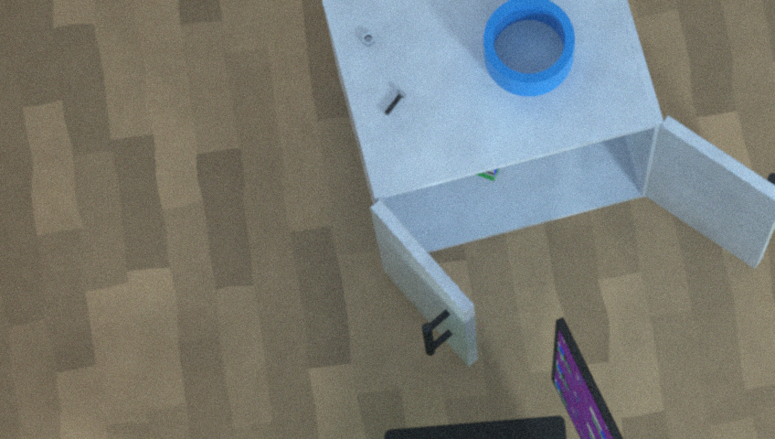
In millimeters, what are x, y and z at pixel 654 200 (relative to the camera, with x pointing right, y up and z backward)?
(313, 22, -2898)

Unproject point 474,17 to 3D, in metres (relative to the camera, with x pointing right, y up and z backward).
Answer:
(0.094, 0.217, -2.665)

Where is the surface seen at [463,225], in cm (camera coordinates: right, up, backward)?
(8.9, -0.7, -290.2)

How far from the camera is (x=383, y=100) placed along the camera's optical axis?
8.684ft

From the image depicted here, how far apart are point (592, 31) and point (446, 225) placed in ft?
1.172

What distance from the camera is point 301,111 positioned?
295.6 cm

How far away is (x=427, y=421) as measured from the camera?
9.367 feet

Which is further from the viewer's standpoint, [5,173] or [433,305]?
[5,173]

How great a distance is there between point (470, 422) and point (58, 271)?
1.700ft

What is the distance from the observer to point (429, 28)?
2664mm

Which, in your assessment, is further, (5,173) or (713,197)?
(5,173)

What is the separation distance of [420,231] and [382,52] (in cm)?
31.3

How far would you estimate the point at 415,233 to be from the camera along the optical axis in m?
2.902

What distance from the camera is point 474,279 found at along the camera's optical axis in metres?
2.894

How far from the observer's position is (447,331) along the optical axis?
9.121ft

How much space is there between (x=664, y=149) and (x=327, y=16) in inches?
15.47

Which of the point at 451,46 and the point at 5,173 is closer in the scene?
the point at 451,46

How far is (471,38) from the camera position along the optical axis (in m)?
2.659

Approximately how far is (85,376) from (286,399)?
9.33 inches

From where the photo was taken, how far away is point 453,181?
291.6 cm

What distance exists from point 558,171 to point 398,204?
0.630 ft
